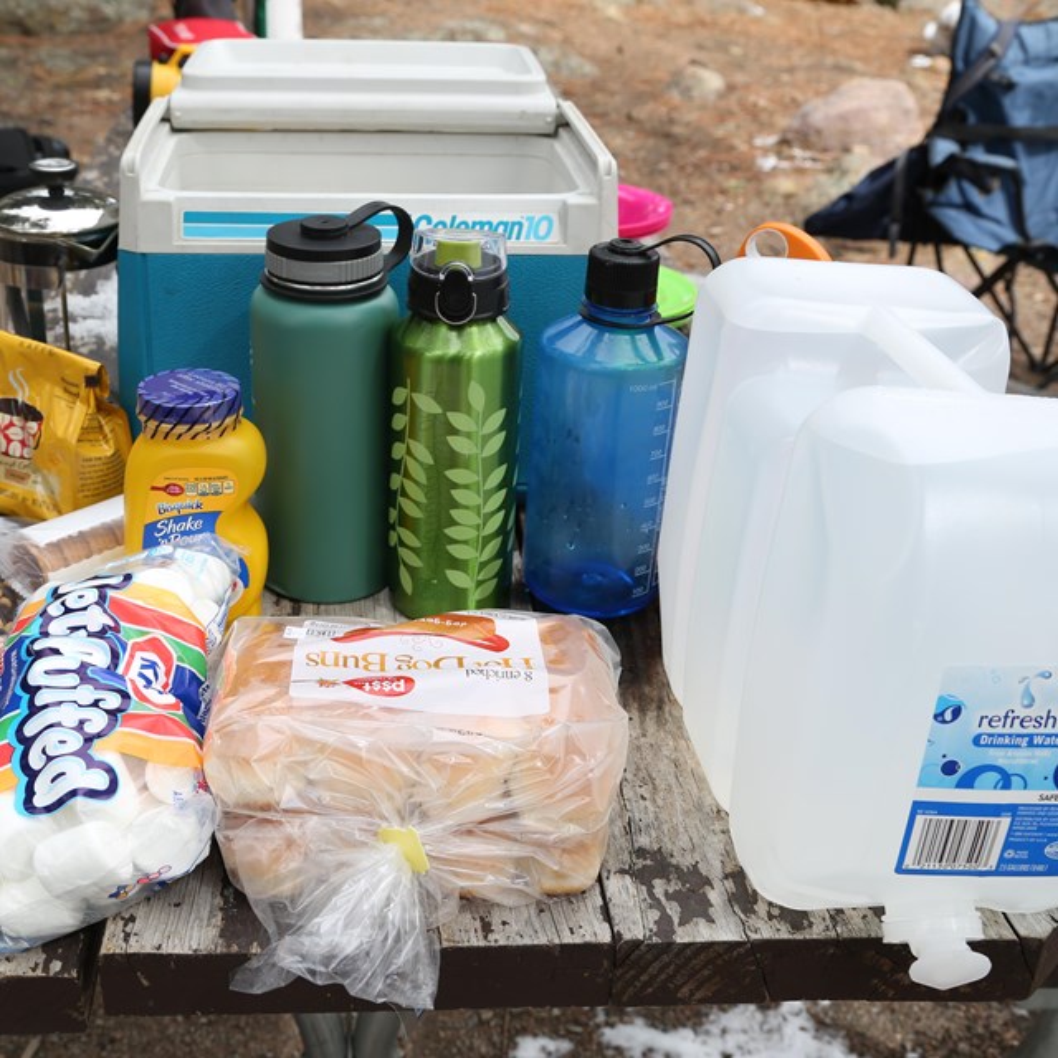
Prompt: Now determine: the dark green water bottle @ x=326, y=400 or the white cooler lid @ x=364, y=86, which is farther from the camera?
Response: The more distant is the white cooler lid.

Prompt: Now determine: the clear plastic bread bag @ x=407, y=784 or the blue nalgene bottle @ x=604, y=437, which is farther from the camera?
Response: The more distant is the blue nalgene bottle.

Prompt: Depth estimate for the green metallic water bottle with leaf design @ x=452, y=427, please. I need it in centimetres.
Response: 129.9cm, roughly.

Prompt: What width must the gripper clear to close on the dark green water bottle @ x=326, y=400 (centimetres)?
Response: About 9.0cm.

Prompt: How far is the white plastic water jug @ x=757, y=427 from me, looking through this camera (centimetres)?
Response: The depth is 118.0cm.

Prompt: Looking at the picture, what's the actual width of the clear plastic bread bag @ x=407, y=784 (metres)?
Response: Around 0.232m across.

